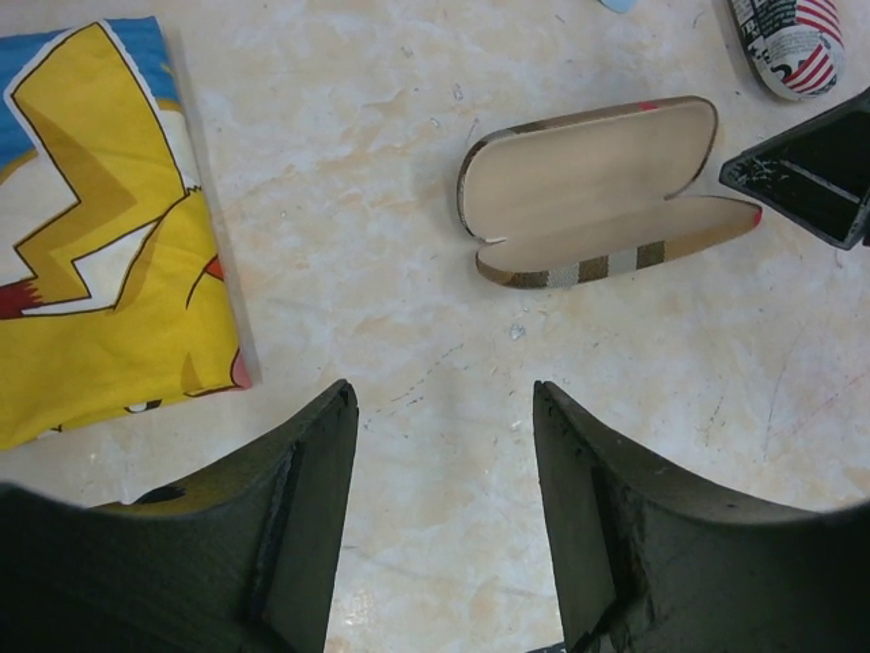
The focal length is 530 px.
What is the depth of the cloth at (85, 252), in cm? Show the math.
Actual size ≈ 18.3 cm
Endpoints: (33, 36), (124, 413)
Size in pixels = √((124 − 33)² + (413 − 36)²) = 388 px
Depth = focal length × actual size / size in pixels = 530 × 18.3 / 388 = 25.0 cm
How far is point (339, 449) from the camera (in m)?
0.12
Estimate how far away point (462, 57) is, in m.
0.32
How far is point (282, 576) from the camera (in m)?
0.08
